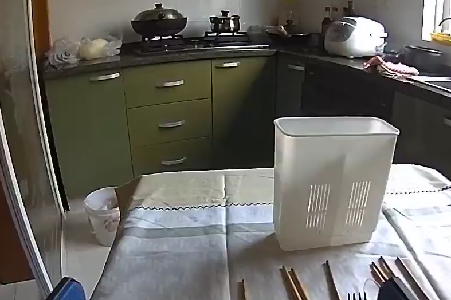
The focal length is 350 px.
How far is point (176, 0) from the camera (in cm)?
205.5
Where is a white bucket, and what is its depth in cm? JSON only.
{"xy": [101, 205], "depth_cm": 164.8}
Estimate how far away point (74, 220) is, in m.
1.78
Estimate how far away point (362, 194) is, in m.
0.41
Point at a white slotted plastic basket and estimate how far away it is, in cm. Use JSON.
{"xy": [333, 164], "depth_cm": 38.3}
